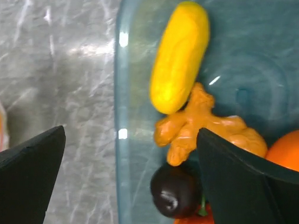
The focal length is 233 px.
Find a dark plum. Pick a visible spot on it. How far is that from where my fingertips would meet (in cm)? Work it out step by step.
Where the fingertips would meet: pixel (129, 133), depth ≈ 14.9 cm
Dark plum: pixel (174, 188), depth ≈ 26.1 cm
Forward = object depth − fingertip depth = 26.1 − 14.9 = 11.2 cm
Right of the fingertips ≈ 4.8 cm
Down from the fingertips ≈ 7.6 cm
Straight-line distance = √(forward² + right² + down²) = √(11.2² + 4.8² + 7.6²) = 14.4 cm
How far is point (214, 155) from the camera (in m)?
0.12
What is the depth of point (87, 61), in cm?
32.5
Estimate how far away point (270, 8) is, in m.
0.24
